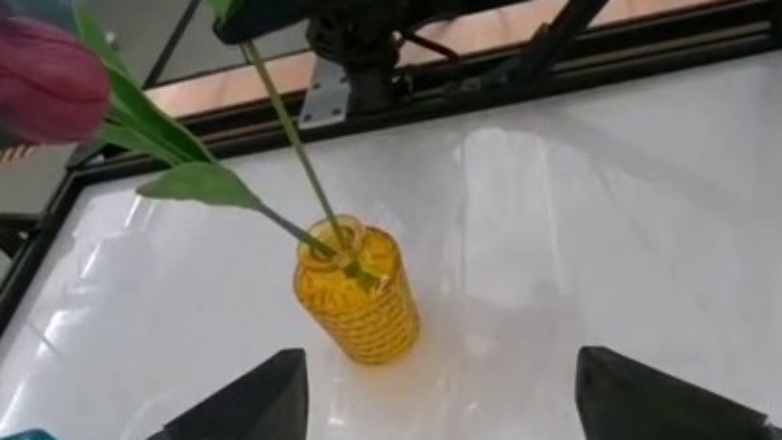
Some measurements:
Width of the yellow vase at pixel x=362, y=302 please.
roughly 6.7 cm
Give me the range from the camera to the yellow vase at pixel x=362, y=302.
roughly 38.7 cm
